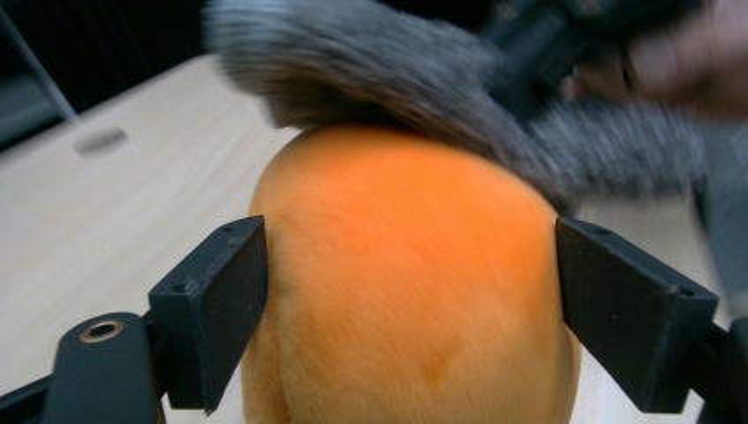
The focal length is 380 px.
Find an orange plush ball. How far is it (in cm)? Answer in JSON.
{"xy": [413, 333], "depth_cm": 8.9}
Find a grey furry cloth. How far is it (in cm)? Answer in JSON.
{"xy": [344, 60], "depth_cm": 9.0}
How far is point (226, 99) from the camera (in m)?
0.448
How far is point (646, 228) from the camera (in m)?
0.228
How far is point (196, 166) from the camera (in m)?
0.338
